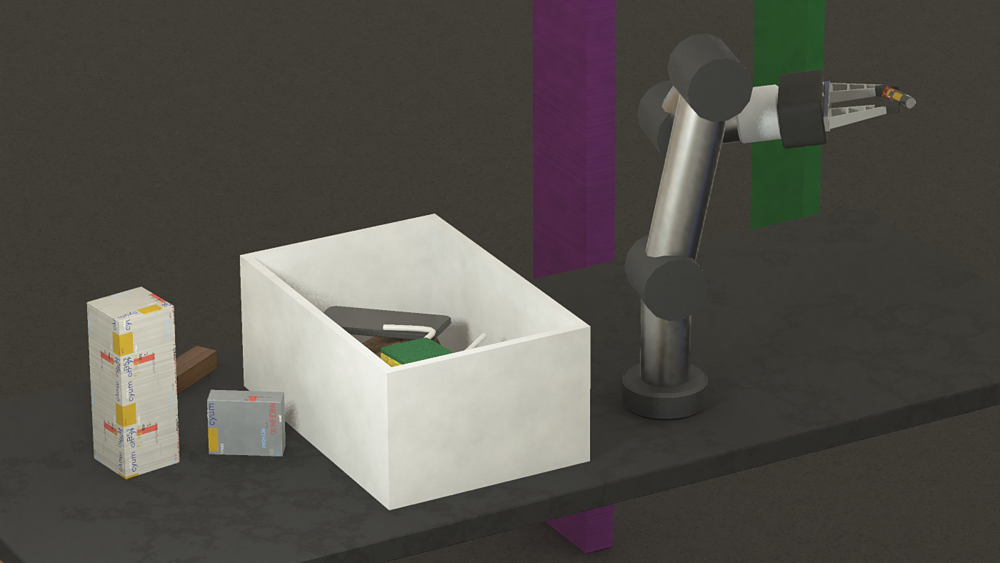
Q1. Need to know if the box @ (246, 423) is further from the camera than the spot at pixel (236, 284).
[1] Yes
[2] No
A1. [2]

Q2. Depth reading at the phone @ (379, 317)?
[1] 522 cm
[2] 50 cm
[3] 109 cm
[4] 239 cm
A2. [1]

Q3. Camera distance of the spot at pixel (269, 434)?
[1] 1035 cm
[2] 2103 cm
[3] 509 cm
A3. [3]

